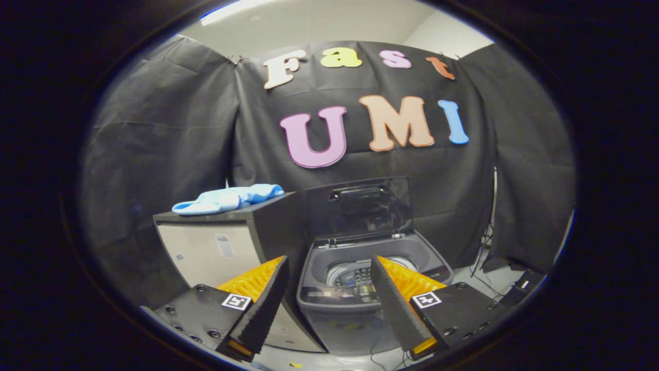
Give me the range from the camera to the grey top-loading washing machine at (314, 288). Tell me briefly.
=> Measured from the camera, the grey top-loading washing machine at (314, 288) is 316 mm away.
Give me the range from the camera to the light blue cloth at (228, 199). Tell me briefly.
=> Measured from the camera, the light blue cloth at (228, 199) is 260 mm away.
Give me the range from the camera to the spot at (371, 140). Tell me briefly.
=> Measured from the camera, the spot at (371, 140) is 683 mm away.
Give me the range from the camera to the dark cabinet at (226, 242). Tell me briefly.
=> Measured from the camera, the dark cabinet at (226, 242) is 239 mm away.
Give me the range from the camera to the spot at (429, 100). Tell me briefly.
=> Measured from the camera, the spot at (429, 100) is 620 mm away.
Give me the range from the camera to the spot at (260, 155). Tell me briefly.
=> Measured from the camera, the spot at (260, 155) is 726 mm away.
